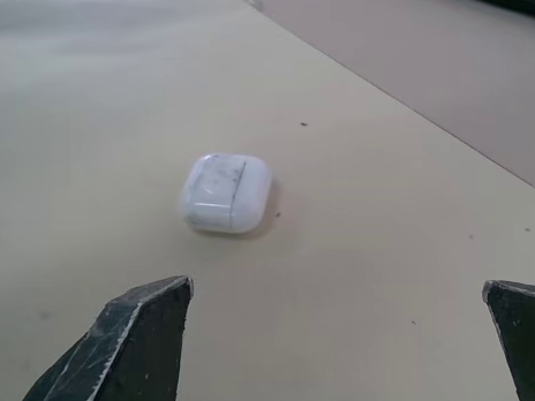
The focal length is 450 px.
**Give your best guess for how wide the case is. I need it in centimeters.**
4.0 cm.

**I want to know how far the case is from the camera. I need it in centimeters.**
21.3 cm.

